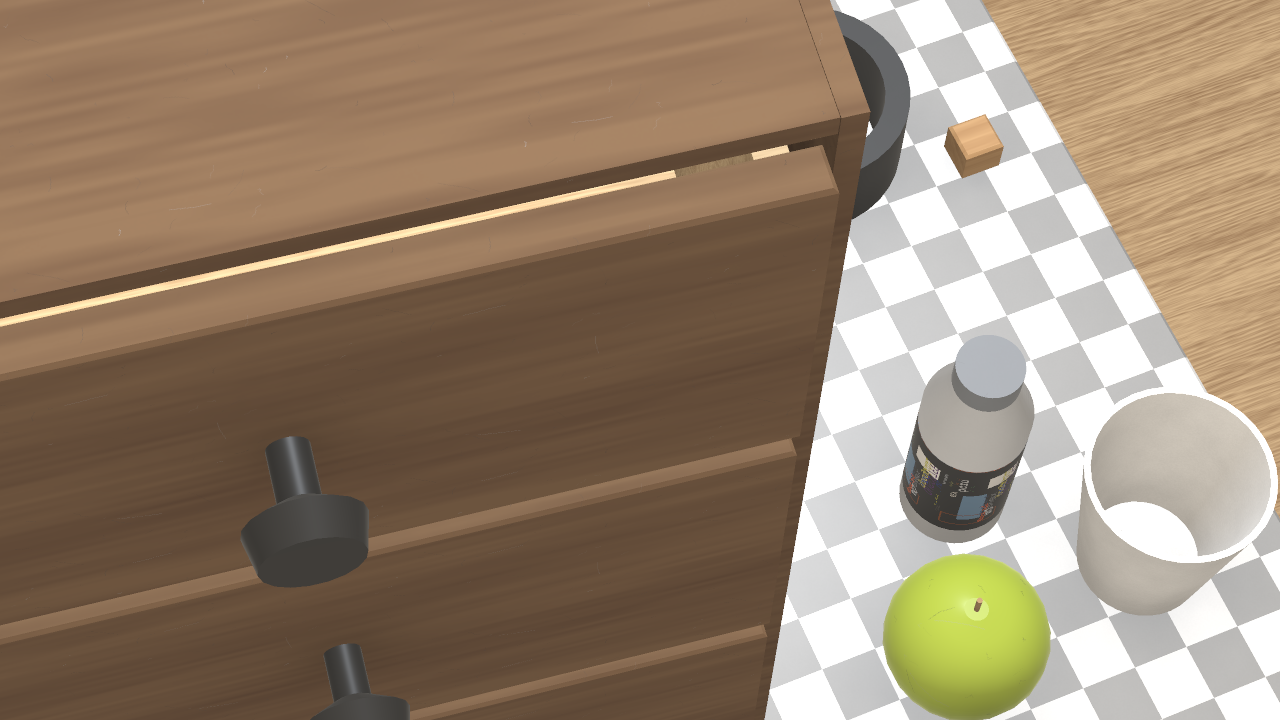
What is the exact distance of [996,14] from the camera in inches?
91.61

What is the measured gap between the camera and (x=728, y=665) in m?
0.742

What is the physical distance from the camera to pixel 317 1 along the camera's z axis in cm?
51.3

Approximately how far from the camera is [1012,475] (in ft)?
3.623

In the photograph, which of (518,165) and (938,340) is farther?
(938,340)

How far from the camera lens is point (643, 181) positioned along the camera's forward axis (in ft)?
2.092

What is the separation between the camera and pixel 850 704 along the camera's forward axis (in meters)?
1.113

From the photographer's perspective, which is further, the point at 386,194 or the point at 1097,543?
the point at 1097,543

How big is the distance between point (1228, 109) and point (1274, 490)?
1.282 meters

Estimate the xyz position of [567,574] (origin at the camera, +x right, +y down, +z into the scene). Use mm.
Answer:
(-19, 56, 645)

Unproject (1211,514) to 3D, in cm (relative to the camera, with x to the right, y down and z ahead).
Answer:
(26.0, 7.0, 112.6)

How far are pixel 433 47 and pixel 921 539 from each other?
68.1 cm

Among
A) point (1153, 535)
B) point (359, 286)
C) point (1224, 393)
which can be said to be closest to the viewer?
point (359, 286)

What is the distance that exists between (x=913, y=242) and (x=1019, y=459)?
168mm

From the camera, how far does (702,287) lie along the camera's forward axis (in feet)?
1.721

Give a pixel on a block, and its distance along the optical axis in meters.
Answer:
[973,146], 1.224 meters

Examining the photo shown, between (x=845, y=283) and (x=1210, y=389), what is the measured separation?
1.019m

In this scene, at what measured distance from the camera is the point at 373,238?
2.064ft
